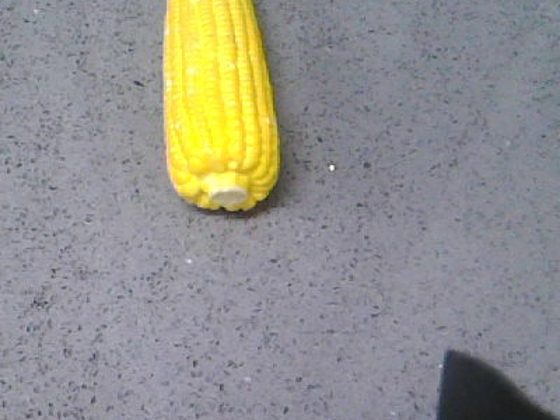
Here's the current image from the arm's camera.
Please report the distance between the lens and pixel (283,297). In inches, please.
11.9 inches.
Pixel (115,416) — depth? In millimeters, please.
265 millimeters.
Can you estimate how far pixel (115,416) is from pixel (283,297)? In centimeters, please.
8.8 centimeters.
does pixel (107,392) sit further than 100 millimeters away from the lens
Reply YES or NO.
YES.
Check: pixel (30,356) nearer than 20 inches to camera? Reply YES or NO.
YES.
